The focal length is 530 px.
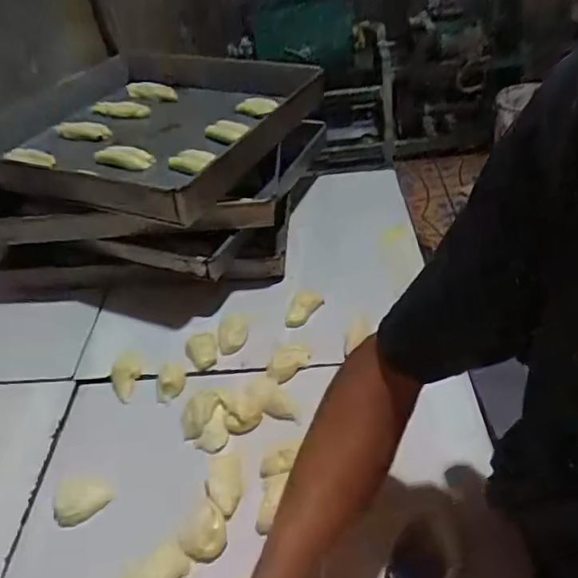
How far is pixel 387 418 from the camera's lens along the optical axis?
0.41 metres

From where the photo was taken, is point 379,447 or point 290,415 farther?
point 290,415

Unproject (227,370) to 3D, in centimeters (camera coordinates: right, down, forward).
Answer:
(-8.0, 10.8, 69.2)

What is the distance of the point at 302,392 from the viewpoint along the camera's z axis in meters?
0.64

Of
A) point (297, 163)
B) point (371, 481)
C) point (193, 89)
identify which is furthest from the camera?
point (193, 89)

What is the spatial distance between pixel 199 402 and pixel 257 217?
277mm

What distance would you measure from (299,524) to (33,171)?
23.10 inches

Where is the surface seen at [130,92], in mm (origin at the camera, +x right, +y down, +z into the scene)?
(-324, -402, 1076)

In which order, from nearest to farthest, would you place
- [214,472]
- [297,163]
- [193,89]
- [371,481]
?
[371,481] → [214,472] → [297,163] → [193,89]

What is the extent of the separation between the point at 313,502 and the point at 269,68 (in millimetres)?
836

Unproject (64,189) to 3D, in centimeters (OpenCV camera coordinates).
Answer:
(-30.3, -13.4, 70.8)

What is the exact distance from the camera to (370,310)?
76.4 cm

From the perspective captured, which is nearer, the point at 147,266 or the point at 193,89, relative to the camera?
the point at 147,266

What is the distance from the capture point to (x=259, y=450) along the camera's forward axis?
593 mm

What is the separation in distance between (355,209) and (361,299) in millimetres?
427

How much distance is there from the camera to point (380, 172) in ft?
3.61

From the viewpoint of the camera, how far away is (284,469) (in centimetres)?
56.1

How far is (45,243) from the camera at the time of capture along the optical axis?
0.79 m

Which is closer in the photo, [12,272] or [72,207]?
[72,207]

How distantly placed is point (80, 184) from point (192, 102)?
0.43 meters

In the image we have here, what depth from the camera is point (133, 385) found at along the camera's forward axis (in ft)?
2.25

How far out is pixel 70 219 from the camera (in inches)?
29.34

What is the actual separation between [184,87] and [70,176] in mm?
429
